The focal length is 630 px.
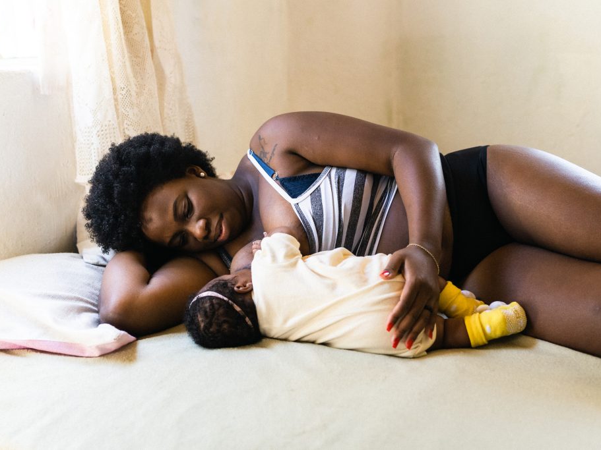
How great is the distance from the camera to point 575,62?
2951 millimetres

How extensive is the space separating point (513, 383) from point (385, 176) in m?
0.69

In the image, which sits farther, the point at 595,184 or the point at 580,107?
the point at 580,107

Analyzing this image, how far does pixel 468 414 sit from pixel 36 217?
152cm

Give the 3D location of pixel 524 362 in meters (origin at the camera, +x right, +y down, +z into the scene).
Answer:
(0.47, 0.29, 1.32)

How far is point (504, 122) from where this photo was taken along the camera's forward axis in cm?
322

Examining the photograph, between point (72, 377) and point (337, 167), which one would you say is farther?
point (337, 167)

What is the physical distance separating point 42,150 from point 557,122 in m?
2.33

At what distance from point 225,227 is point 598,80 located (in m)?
2.07

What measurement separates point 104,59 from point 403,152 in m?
1.04

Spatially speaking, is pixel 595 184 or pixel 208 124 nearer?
pixel 595 184

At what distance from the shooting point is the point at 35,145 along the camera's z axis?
203 cm

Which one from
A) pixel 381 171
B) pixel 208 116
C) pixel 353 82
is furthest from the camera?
pixel 353 82

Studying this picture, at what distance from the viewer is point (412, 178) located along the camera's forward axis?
5.20 feet

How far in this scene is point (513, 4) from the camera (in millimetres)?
3076

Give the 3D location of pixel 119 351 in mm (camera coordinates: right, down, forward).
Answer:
(-425, 298, 1472)

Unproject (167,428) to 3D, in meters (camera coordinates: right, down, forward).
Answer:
(-0.24, 0.37, 1.13)

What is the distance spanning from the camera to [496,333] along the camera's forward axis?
1.41 metres

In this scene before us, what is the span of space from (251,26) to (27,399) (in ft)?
7.39

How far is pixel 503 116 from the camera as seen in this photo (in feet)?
10.6

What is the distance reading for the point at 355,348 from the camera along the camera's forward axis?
140 centimetres

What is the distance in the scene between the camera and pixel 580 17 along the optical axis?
2.89m

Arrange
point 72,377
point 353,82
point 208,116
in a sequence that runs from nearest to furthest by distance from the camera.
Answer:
1. point 72,377
2. point 208,116
3. point 353,82
